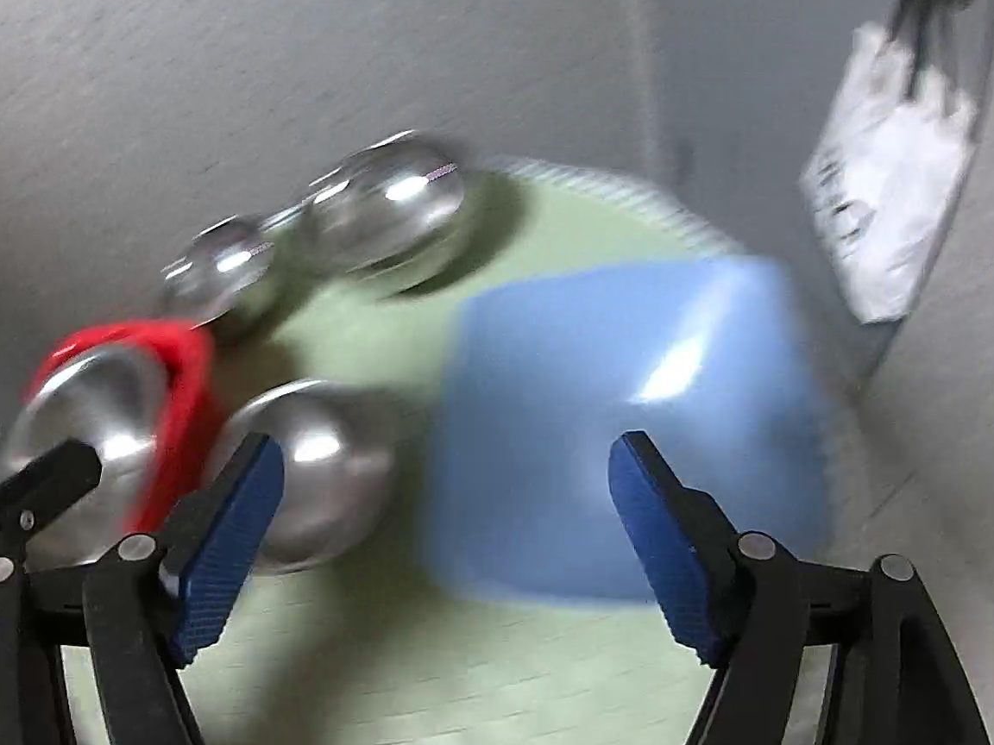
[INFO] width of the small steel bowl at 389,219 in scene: 12.7 cm
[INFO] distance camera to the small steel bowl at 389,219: 38.7 cm
